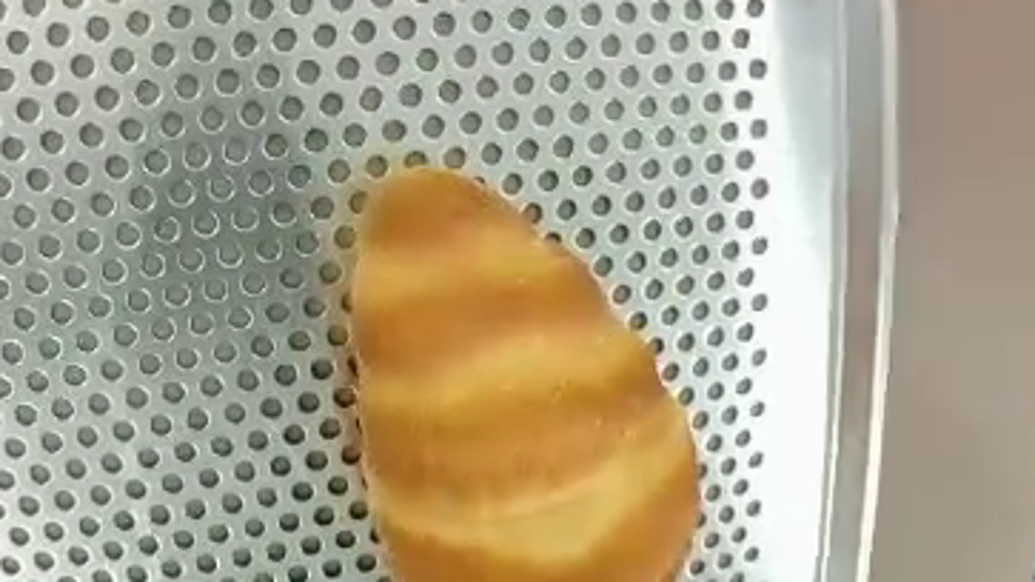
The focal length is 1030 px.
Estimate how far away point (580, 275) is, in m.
0.198
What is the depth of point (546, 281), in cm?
19.1
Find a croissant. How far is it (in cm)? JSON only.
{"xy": [514, 457], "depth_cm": 18.6}
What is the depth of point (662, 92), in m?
0.219
